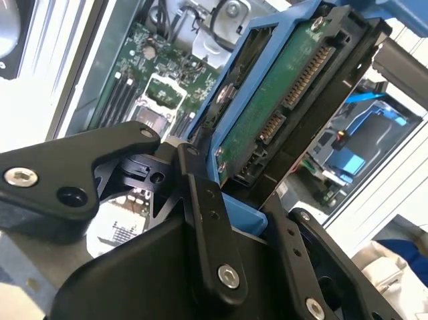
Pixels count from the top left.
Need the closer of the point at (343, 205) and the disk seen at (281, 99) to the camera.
disk seen at (281, 99)
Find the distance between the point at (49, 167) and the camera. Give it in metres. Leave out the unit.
0.070
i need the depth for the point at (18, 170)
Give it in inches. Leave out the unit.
2.6
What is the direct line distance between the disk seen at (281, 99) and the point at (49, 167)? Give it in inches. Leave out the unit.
3.3
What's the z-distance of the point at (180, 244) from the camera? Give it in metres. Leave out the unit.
0.078
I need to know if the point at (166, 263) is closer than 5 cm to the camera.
nope
